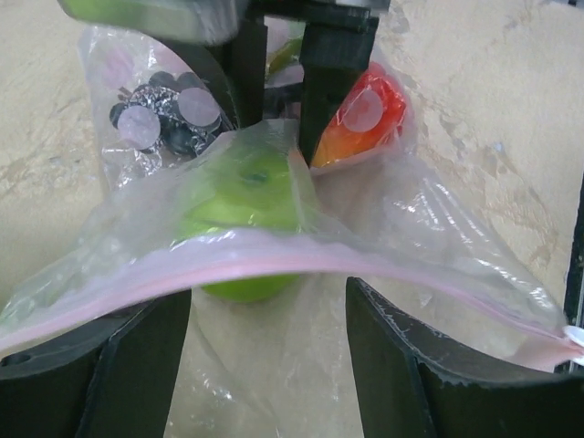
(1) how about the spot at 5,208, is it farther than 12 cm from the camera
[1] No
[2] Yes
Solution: 2
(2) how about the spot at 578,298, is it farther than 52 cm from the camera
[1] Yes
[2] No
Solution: 2
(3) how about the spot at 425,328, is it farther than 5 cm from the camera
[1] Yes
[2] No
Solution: 1
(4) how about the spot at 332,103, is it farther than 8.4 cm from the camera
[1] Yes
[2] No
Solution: 1
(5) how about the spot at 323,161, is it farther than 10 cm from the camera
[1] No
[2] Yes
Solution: 2
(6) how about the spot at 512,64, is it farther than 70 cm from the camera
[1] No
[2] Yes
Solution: 1
